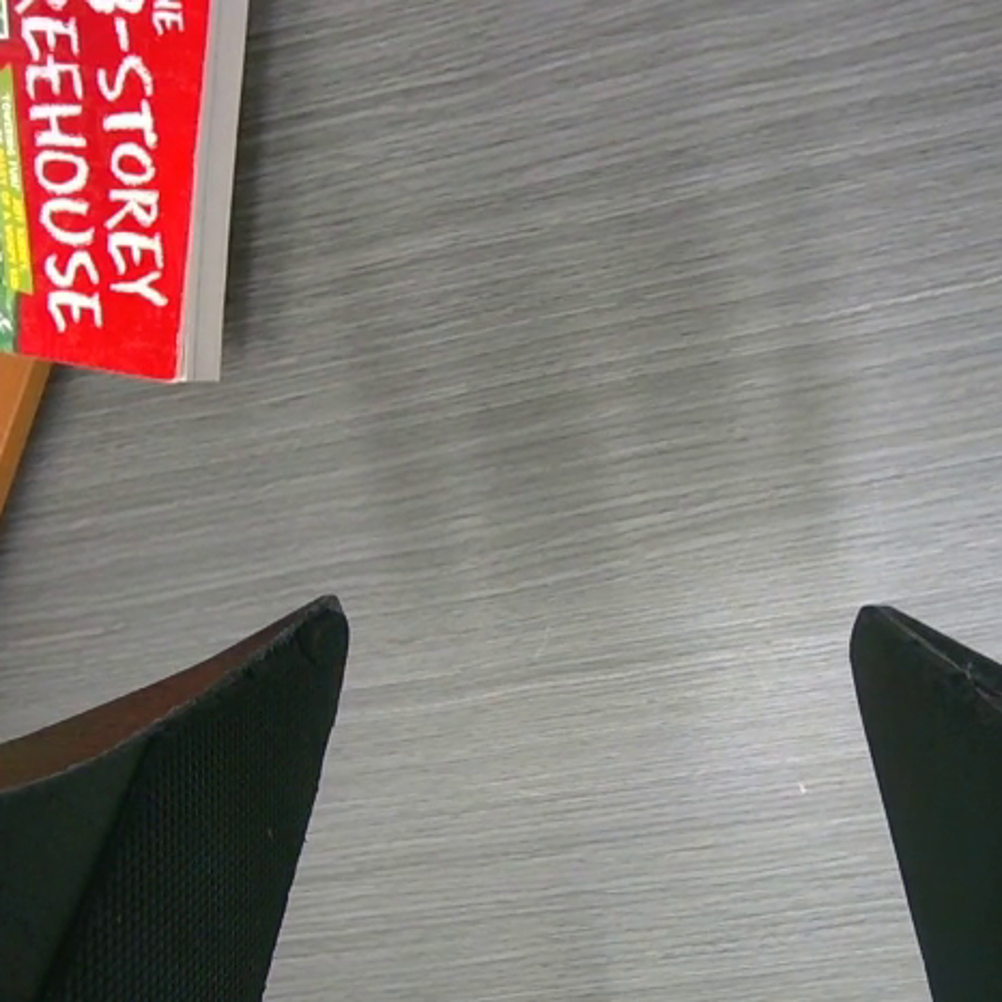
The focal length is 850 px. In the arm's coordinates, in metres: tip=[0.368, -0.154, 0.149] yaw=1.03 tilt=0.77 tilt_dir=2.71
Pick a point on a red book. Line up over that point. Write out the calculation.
Red book: at (87, 175)
Spot straight below the gripper: (651, 530)
Gap right in the image ≈ -0.157 m
Gap up in the image ≈ 0.105 m
Image right, in the arm's axes = (cos(yaw), sin(yaw)) = (cos(1.03), sin(1.03)) = (0.515, 0.857)
Image up, in the arm's axes = (-sin(yaw), cos(yaw)) = (-0.857, 0.515)
Move = gap right * image right + gap up * image up = -0.157 * (0.515, 0.857) + 0.105 * (-0.857, 0.515) = (-0.171, -0.080) m
New position = tip + move = (0.368, -0.154) + (-0.171, -0.080) = (0.197, -0.234) m
Length of the move = sqrt((-0.171)^2 + (-0.080)^2) = 0.189 m
Already lined up (within 0.02 m)? 0.189 >= 0.02, so no
